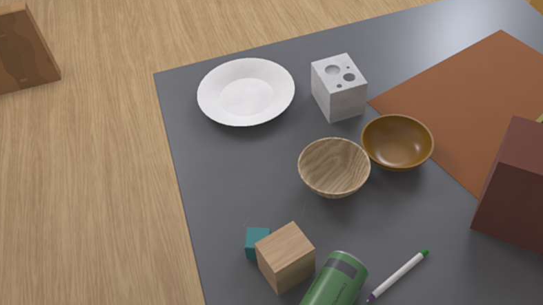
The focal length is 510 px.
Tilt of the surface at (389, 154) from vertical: 90°
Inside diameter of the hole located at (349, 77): 2.0cm
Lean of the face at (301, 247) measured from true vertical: 90°
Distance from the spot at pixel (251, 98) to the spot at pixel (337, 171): 21.3cm
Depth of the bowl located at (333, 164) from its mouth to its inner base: 4.0cm
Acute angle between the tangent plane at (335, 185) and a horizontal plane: 0°
